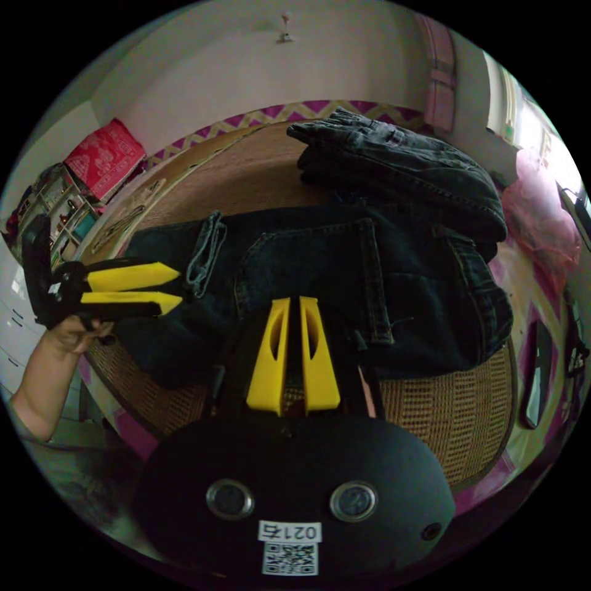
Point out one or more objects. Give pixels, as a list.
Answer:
- red box [104,154]
- back pocket [308,265]

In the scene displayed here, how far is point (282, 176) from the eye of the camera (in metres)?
0.44

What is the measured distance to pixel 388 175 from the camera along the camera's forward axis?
214 millimetres

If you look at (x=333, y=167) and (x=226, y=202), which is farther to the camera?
(x=226, y=202)

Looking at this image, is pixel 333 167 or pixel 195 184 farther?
pixel 195 184

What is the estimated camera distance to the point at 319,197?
13.63 inches

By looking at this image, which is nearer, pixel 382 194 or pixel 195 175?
pixel 382 194

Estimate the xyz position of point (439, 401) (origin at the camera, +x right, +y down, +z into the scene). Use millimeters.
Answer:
(169, 119, 147)

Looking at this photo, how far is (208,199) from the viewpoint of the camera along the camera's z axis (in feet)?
1.48

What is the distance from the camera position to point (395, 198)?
0.23 meters

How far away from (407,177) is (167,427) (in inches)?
20.42

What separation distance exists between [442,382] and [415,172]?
297mm

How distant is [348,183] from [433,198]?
0.494 ft

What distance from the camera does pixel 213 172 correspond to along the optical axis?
1.933 ft

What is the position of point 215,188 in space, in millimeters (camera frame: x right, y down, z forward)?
(-272, -375, 484)

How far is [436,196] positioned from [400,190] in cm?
6.0

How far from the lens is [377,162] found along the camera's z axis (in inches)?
8.17

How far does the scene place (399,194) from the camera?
227mm
